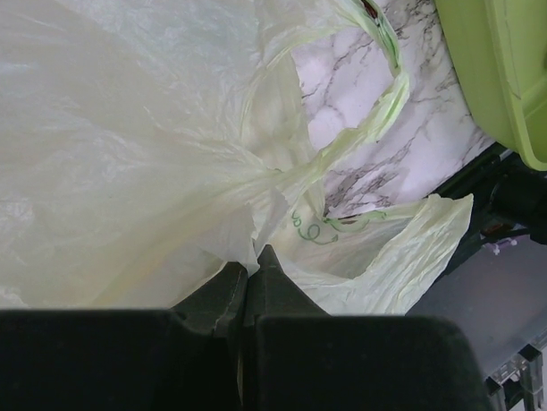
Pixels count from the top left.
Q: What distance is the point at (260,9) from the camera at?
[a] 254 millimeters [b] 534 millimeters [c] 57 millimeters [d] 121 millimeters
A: a
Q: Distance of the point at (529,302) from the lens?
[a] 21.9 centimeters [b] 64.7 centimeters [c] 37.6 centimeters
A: b
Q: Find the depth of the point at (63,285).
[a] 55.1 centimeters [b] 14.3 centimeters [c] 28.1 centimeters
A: c
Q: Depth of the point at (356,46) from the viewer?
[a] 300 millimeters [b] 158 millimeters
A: a
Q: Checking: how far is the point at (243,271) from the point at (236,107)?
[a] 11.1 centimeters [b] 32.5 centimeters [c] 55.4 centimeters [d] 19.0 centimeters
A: d
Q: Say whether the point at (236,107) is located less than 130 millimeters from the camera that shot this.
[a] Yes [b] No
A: b
